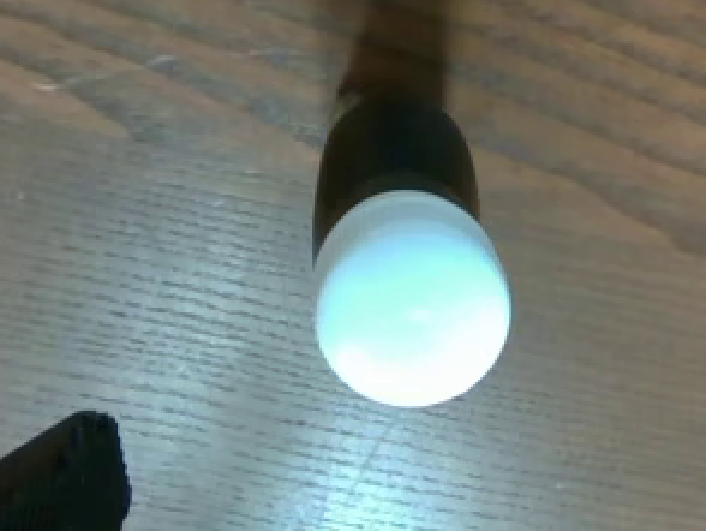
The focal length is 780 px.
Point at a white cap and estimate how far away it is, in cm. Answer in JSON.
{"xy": [411, 275], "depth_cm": 11.3}
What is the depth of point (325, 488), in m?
0.244
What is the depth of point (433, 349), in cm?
11.4
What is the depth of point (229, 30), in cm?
21.5
